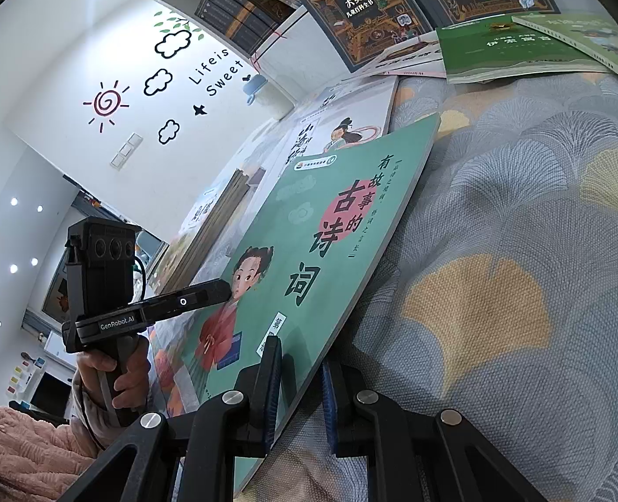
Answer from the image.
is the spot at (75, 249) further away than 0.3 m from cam no
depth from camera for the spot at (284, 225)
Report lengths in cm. It's roughly 20.4 cm from the lens.
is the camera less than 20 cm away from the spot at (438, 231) yes
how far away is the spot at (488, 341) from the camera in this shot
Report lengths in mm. The camera is 72 mm from the spot at (488, 341).
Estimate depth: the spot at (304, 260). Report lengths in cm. About 16.0 cm from the camera.
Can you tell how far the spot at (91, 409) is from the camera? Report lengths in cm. About 17.3 cm.
